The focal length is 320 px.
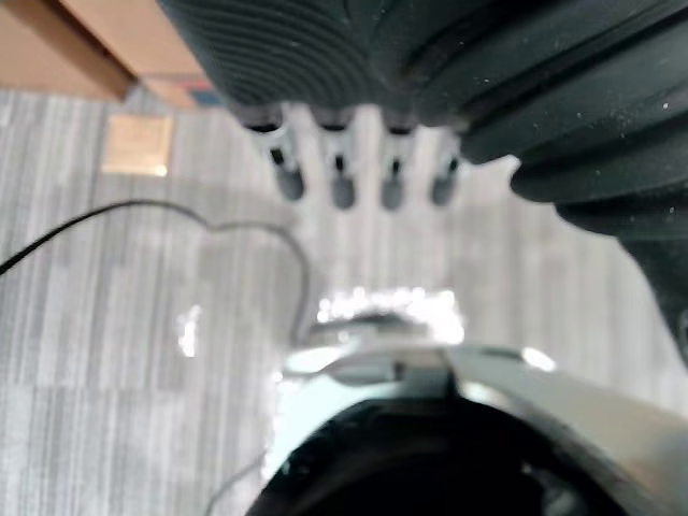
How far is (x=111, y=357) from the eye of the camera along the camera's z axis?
20.31 inches

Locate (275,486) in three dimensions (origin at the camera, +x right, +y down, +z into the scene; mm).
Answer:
(-29, 83, 124)

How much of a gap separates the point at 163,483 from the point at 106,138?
578 mm

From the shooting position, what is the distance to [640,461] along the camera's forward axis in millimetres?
68

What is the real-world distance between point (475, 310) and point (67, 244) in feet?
2.306

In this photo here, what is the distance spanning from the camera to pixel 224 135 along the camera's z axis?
59.6 centimetres

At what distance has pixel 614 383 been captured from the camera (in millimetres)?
597

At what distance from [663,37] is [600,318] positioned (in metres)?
0.704

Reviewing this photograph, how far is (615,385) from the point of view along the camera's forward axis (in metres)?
0.597

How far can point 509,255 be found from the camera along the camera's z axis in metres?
0.604

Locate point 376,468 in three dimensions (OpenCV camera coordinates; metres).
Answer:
(0.009, 0.071, 0.116)

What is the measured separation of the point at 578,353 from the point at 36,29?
96.5cm

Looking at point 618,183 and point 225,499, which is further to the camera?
point 225,499

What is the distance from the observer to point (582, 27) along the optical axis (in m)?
0.048

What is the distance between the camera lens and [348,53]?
73mm

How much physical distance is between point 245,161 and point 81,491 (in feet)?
1.924

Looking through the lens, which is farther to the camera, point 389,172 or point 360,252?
point 360,252

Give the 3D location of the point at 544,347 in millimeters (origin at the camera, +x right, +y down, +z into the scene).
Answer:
(349, 144, 592)

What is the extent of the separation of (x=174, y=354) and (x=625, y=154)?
1.956 feet

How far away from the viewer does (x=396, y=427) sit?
13.0cm

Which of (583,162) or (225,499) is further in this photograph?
(225,499)

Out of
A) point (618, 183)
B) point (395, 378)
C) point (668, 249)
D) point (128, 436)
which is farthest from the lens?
point (128, 436)

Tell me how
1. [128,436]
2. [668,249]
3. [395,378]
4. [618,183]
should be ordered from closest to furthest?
[618,183]
[668,249]
[395,378]
[128,436]
